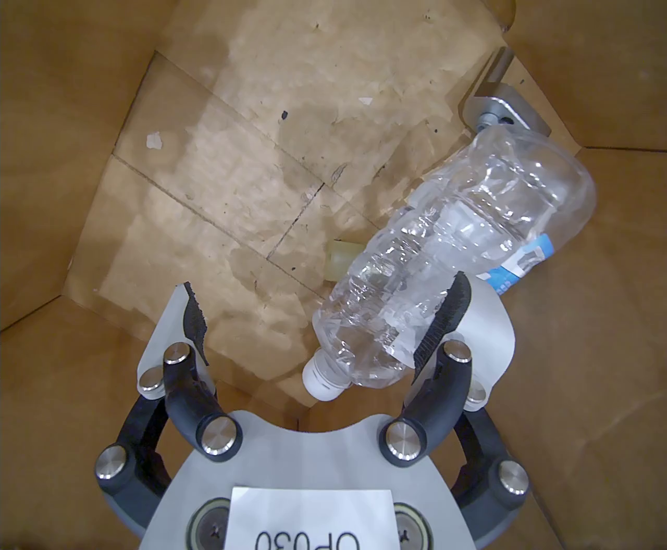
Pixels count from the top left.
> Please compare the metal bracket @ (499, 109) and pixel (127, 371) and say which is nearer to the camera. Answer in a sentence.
Checking the metal bracket @ (499, 109) against pixel (127, 371), the one with less depth is the metal bracket @ (499, 109).
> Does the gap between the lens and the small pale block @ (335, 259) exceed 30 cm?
No.
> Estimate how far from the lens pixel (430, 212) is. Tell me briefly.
Along the camera's viewing axis, pixel (430, 212) is 11.9 cm out.
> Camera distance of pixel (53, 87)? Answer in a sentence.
Relative to the camera, pixel (53, 87) sits at a depth of 9.4 cm.
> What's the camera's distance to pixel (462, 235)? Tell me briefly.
Pixel (462, 235) sits 11.5 cm from the camera.
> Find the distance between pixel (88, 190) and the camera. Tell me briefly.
Pixel (88, 190) appears at a camera distance of 14.7 cm.
